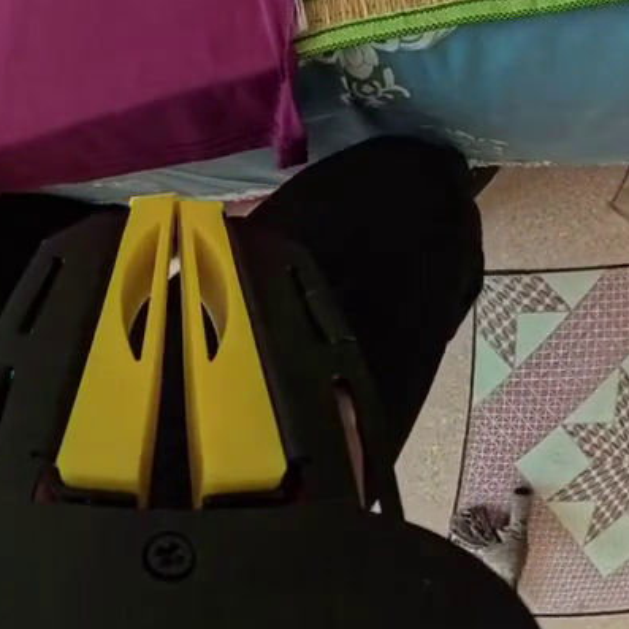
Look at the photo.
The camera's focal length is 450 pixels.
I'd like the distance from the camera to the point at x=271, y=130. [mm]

about 303 mm

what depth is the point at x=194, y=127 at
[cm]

about 30.5 cm

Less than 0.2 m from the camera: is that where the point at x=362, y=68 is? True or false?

false

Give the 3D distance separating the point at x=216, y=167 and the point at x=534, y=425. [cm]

about 65.6 cm

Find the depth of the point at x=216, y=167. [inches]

about 15.7 in

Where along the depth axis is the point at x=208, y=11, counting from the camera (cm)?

about 25.3 cm

